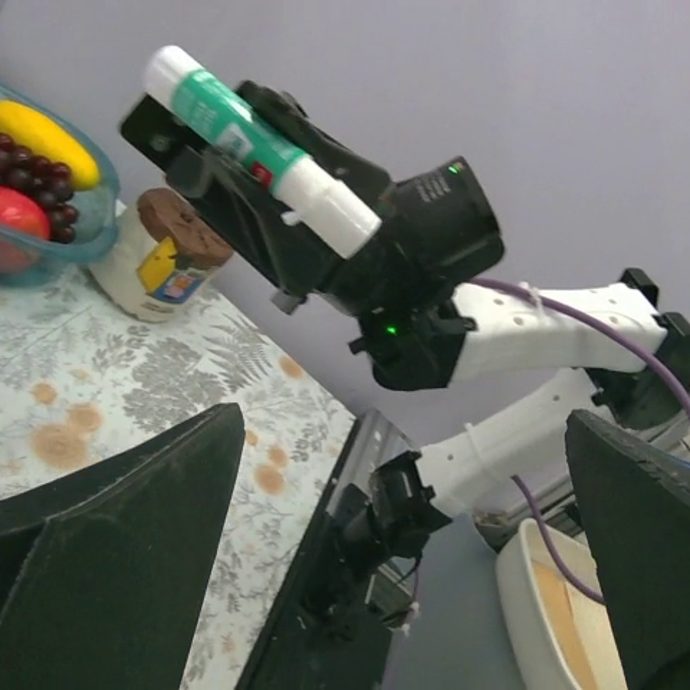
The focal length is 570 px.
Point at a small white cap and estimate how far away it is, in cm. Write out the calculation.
Pixel: (170, 63)
Opposite edges: (150, 94), (184, 53)
Size in the image = √((184 - 150)² + (94 - 53)²) = 53 px
Real size ≈ 1.8 cm
Distance from the camera = focal length × real size / size in the image = 570 × 1.8 / 53 = 19.4 cm
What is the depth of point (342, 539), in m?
0.61
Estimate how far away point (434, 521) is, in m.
0.56
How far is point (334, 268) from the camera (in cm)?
25.5
